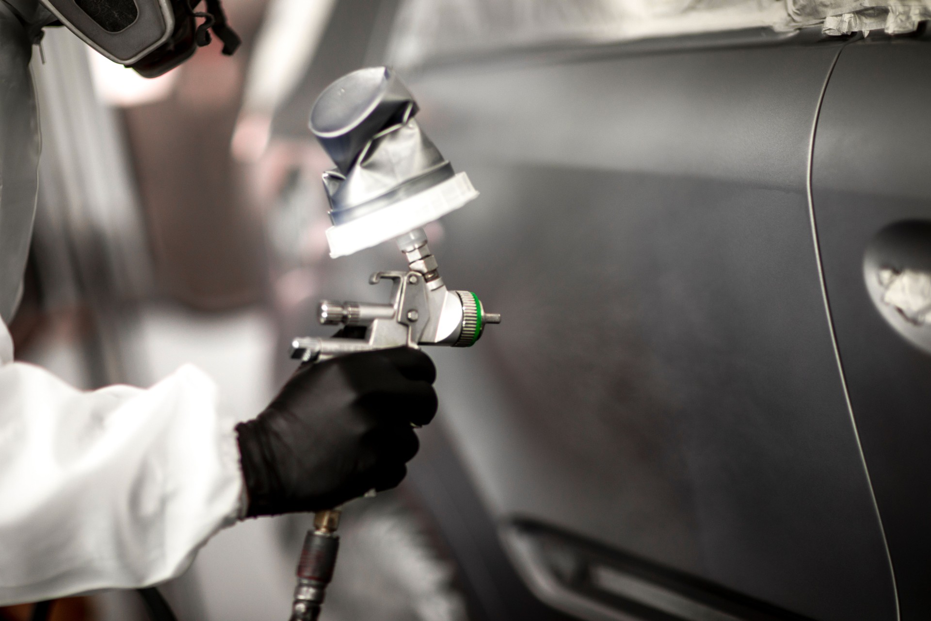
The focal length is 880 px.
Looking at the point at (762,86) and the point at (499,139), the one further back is the point at (499,139).
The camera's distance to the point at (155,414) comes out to 52 cm.
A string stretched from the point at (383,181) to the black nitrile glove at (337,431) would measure 15 cm.
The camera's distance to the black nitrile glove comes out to 54 cm.
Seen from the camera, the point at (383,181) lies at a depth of 49 cm.
